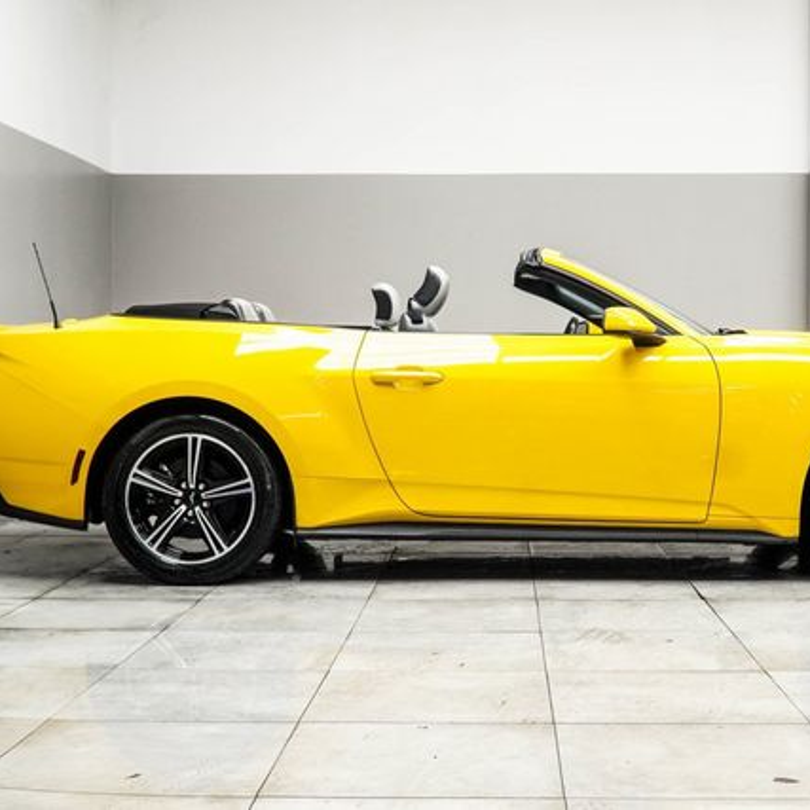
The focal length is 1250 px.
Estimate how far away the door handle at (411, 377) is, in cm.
476.0
